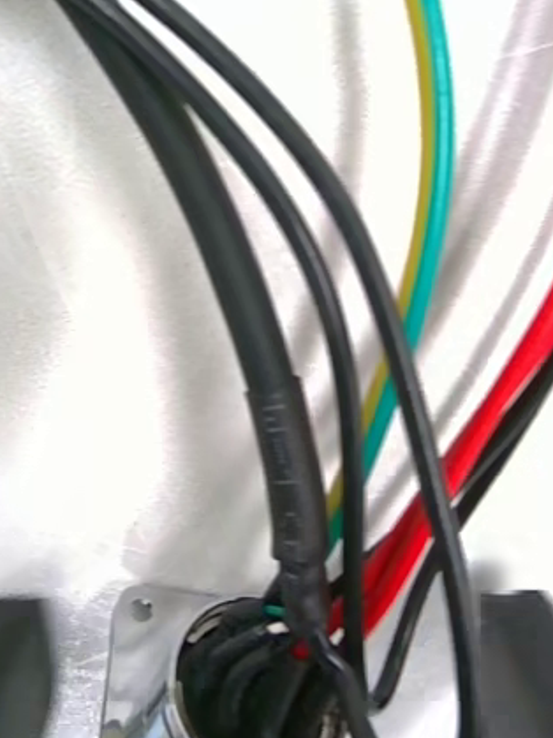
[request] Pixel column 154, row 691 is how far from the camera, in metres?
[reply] Roughly 0.092 m from the viewpoint.
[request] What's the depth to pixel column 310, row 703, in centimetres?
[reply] I'd estimate 8.4 cm.
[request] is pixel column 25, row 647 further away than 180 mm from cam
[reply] Nope
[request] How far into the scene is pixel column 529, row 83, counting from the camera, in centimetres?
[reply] Close to 7.7 cm.
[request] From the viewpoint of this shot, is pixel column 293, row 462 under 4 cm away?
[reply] Nope
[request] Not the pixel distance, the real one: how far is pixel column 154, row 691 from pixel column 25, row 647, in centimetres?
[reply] Somewhere around 1.8 cm.
